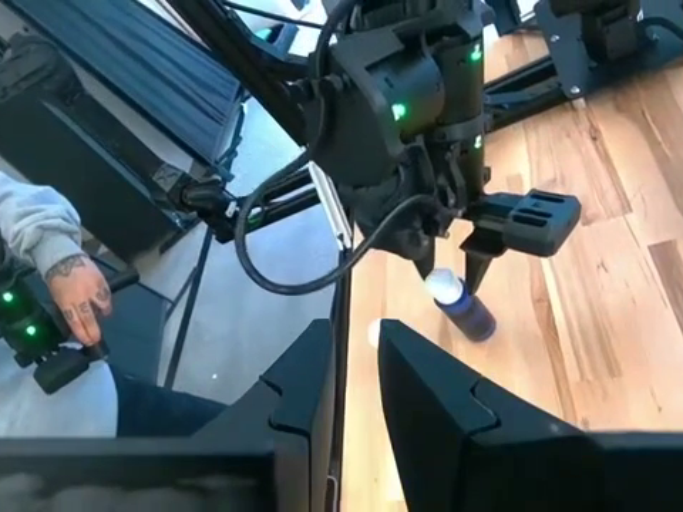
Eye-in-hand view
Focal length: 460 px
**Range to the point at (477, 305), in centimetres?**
~42.4 cm

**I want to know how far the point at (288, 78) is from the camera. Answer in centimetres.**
~54.7 cm

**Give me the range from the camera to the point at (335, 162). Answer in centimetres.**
~28.2 cm

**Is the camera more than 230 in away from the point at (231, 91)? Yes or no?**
No

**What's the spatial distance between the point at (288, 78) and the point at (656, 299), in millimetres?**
~437 mm

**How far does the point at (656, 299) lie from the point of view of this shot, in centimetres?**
~39.4 cm

